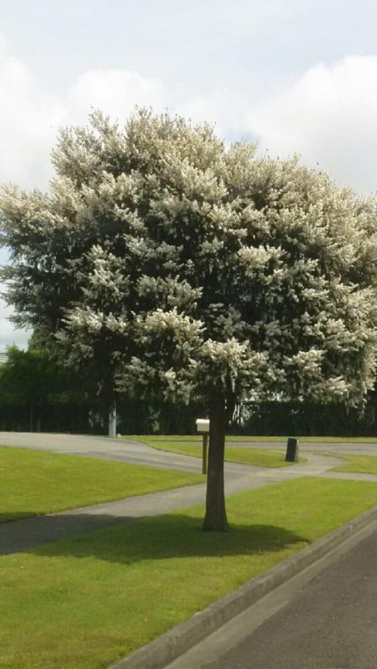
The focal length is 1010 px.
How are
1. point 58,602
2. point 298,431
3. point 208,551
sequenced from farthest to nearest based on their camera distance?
point 298,431, point 208,551, point 58,602

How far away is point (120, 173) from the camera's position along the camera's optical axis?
49.7ft

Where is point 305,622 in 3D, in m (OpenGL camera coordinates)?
(1.14, -2.81, -9.90)

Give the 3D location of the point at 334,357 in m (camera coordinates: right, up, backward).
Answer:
(2.08, -0.32, -14.44)

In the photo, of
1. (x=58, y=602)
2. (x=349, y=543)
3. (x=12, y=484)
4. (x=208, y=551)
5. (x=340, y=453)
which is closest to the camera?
(x=58, y=602)

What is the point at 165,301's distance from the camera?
1405 cm

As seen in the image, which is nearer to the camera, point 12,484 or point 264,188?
point 264,188

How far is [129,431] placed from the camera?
181ft

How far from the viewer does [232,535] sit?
15383 mm

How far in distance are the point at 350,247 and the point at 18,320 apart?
16.3 feet

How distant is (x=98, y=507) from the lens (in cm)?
1955

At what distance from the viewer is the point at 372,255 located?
1504 cm

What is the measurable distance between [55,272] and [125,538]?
4.00 metres

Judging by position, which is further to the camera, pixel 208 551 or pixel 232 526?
pixel 232 526

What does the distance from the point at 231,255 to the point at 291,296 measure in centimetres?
102

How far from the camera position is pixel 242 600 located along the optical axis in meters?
10.5

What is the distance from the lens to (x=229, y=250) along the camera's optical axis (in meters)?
14.2

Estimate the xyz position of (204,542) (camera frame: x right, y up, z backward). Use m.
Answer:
(0.23, -2.98, -14.49)

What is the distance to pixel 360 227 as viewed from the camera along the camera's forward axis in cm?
1529

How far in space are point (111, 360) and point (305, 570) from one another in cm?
399

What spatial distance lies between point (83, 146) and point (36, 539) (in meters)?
5.94

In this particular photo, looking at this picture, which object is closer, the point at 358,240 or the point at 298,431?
the point at 358,240

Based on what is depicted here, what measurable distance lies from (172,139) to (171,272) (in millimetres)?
2396
